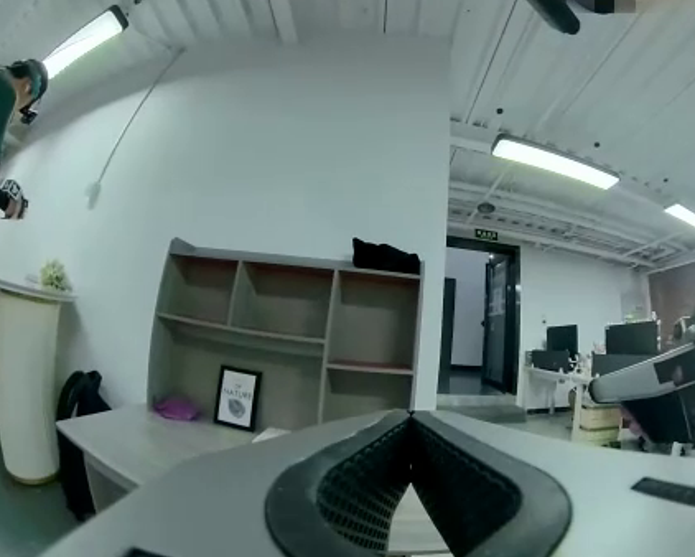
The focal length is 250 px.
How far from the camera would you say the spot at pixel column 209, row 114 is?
1.17 m
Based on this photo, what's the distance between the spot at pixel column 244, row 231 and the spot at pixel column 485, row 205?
2.41 m
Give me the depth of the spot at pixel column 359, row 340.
0.81 m
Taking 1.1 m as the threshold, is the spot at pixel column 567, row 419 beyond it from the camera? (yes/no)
Yes
